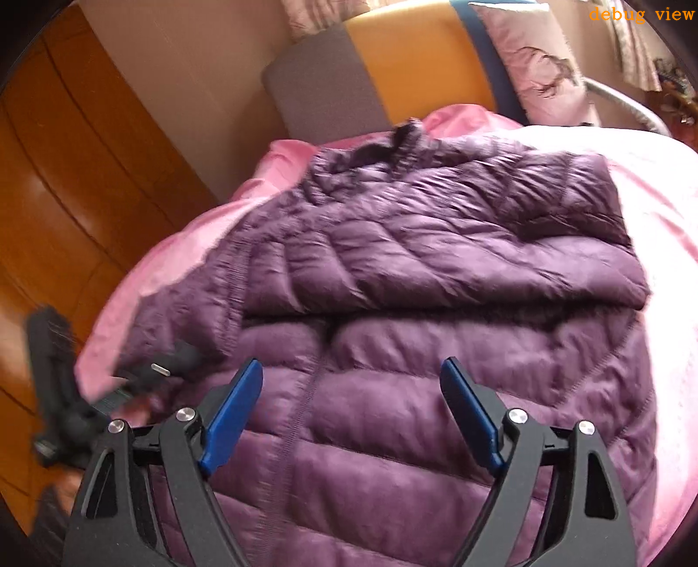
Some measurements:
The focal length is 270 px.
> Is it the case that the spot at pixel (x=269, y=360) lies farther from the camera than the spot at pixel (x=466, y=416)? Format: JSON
{"result": true}
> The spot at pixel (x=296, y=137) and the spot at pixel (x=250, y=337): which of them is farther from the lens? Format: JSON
{"result": "spot at pixel (x=296, y=137)"}
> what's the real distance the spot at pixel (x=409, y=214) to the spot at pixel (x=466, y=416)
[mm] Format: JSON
{"result_mm": 157}
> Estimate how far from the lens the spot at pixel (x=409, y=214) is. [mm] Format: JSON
{"result_mm": 199}
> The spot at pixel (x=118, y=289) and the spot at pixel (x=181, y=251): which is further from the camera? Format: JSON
{"result": "spot at pixel (x=118, y=289)"}
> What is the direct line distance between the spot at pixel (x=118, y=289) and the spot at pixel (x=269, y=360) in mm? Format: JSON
{"result_mm": 799}
